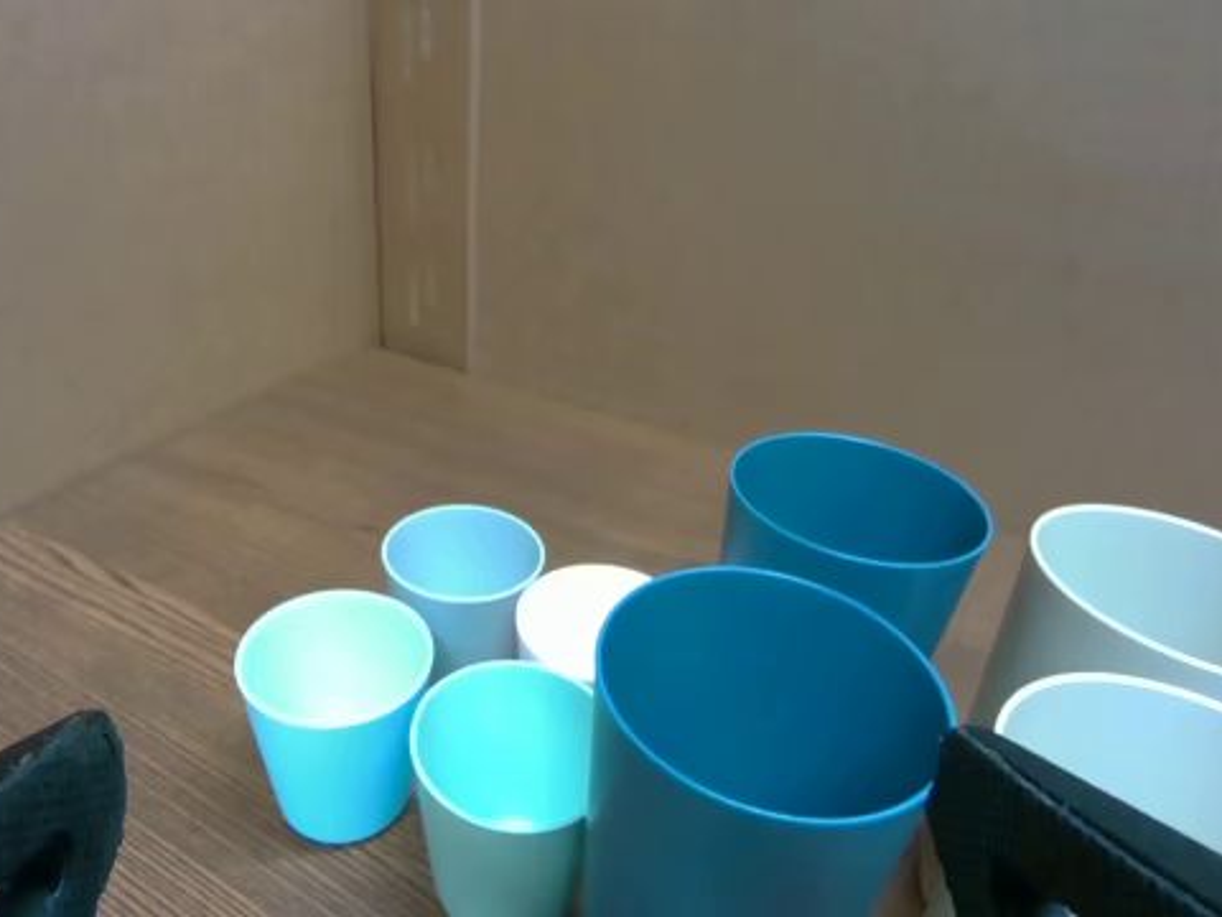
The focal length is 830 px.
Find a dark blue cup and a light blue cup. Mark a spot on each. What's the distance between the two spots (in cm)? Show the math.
Dark blue cup: at (851, 518), depth ≈ 34.0 cm
Light blue cup: at (337, 650), depth ≈ 36.2 cm
Difference in the image plane ≈ 22.5 cm
Depth difference = 36.2 - 34.0 = 2.2 cm
Distance = √(difference in the image plane² + depth difference²) = √(22.5² + 2.2²) = 22.6 cm
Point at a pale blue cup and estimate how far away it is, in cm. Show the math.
Position in the image: (462, 551)
Edges: (405, 601), (544, 561)
Size in pixels = √((544 - 405)² + (601 - 561)²) = 145 px
Real size ≈ 7.1 cm
Distance = focal length × real size / size in pixels = 830 × 7.1 / 145 = 40.6 cm
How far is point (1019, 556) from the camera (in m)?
0.57
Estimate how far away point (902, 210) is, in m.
0.55
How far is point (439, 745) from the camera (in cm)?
32.1
